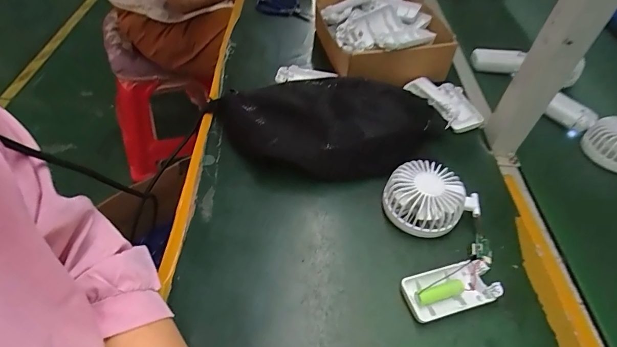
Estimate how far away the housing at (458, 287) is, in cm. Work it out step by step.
Edges: (410, 311), (501, 282)
True size ≈ 9.5 cm
Size in pixels = √((501 − 410)² + (311 − 282)²) = 96 px
Focal length ≈ 380 px
Depth = focal length × true size / size in pixels = 380 × 9.5 / 96 = 37.6 cm
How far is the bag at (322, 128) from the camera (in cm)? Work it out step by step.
Edges: (213, 110), (432, 112)
True size ≈ 28.3 cm
Size in pixels = √((432 − 213)² + (112 − 110)²) = 219 px
Depth = focal length × true size / size in pixels = 380 × 28.3 / 219 = 49.1 cm
